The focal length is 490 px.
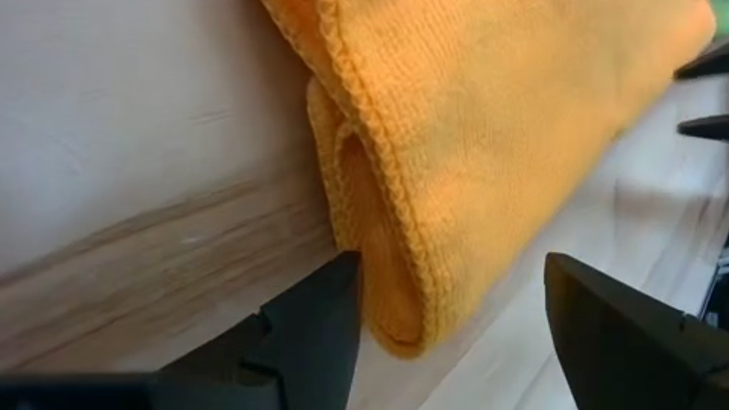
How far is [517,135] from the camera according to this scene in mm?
132

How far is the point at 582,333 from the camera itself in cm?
8.4

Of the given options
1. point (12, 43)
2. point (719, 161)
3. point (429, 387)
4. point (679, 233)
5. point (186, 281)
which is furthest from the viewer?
point (719, 161)

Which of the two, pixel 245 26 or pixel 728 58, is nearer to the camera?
pixel 245 26

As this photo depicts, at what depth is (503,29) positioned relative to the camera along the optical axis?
0.126 meters

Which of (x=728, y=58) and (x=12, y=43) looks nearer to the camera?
(x=12, y=43)

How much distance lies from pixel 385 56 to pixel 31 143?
0.061 m

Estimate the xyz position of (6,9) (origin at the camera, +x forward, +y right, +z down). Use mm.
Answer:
(69, -48, -26)

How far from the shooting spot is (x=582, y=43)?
16.0 cm

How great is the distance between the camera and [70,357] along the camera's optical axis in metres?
0.081

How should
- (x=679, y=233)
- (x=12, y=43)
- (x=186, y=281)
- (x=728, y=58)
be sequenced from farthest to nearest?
(x=679, y=233), (x=728, y=58), (x=186, y=281), (x=12, y=43)

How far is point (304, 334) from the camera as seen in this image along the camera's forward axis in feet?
0.230

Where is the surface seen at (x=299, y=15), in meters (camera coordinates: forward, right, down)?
(0.093, -0.012, -0.036)

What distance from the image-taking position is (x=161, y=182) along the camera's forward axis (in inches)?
3.40

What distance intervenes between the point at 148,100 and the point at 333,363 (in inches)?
2.07

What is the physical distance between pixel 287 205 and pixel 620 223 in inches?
8.57

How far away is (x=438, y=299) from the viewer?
109 millimetres

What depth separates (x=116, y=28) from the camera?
0.078m

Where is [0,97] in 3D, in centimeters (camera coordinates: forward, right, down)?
(7.0, -4.9, -1.5)

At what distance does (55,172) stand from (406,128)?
0.060 metres

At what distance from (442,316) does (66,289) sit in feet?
0.234

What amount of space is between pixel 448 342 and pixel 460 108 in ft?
0.249
